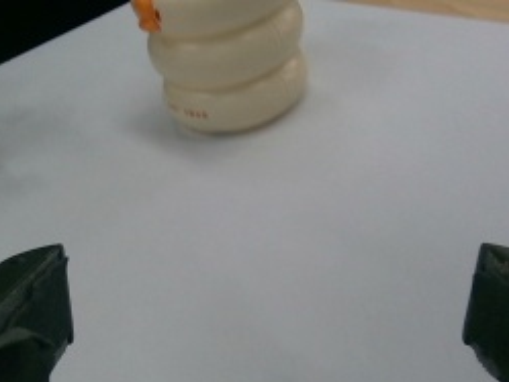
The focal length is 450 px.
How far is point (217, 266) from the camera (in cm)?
22.1
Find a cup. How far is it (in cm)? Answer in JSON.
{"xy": [232, 66], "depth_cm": 25.8}
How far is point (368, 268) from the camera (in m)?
0.199
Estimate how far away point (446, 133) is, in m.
0.251
